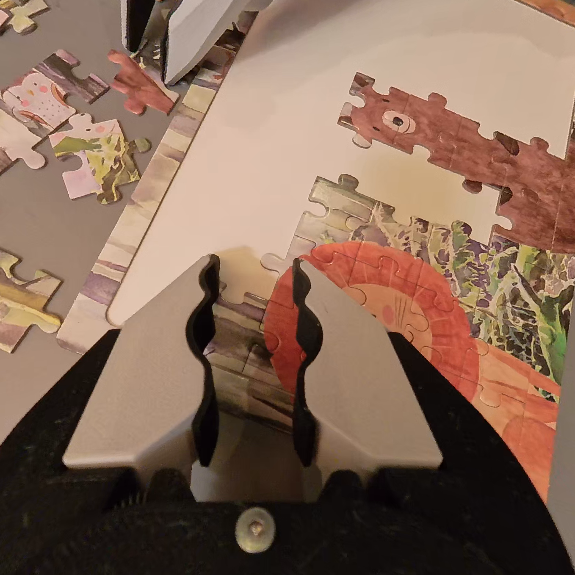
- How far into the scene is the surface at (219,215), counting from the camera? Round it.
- I'd say 16 cm.
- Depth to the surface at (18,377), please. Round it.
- That's 12 cm.
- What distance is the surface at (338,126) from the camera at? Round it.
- Close to 18 cm.
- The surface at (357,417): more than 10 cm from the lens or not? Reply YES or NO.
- NO.
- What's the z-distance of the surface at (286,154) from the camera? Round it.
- Estimated at 17 cm.
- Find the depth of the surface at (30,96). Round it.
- That's 15 cm.
